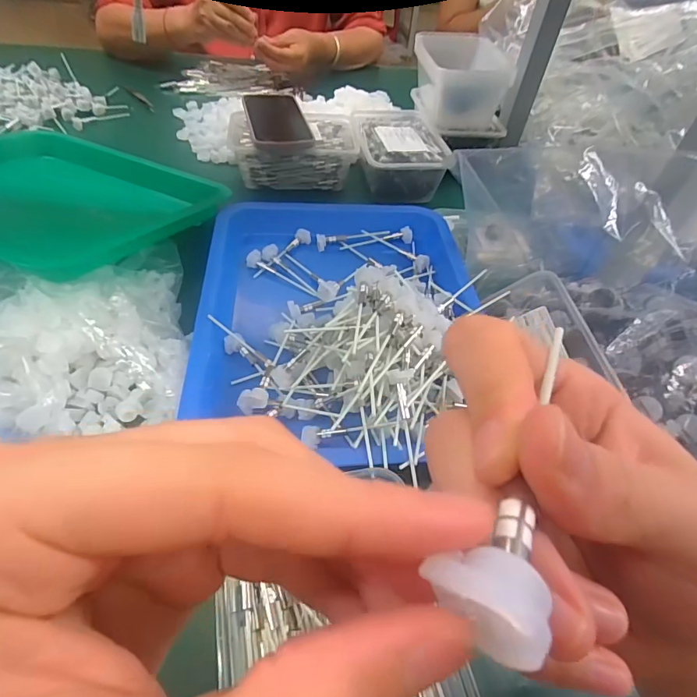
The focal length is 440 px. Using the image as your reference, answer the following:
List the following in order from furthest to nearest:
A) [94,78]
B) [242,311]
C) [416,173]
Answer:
[94,78]
[416,173]
[242,311]

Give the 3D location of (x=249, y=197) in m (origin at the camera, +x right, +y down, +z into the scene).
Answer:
(-0.135, -0.206, 0.595)

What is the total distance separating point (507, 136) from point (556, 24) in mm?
137

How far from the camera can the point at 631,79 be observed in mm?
561

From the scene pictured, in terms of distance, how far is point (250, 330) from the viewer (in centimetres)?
40.8

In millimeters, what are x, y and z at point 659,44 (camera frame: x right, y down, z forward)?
(436, -425, 610)

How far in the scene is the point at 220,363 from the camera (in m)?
0.378

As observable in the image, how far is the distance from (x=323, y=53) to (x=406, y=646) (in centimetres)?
98.7

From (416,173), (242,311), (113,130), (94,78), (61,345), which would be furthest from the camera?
(94,78)

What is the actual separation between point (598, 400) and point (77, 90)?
88.3 centimetres

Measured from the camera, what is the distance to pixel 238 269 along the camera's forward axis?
1.503 ft

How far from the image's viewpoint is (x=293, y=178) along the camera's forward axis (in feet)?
1.935

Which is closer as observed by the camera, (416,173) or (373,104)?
(416,173)

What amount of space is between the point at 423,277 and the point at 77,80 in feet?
2.270

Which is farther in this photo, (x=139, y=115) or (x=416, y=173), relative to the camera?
(x=139, y=115)

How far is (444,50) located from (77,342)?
68.0cm

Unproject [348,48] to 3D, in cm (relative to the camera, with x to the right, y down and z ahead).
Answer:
(0.1, -60.5, 88.0)

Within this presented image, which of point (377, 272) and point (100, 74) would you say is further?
point (100, 74)

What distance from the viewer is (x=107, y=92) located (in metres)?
0.728

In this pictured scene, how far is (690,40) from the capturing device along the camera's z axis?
0.581m

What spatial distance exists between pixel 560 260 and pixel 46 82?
2.647ft

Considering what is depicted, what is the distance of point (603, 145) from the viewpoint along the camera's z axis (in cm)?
56.9

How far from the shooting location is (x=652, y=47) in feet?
2.016
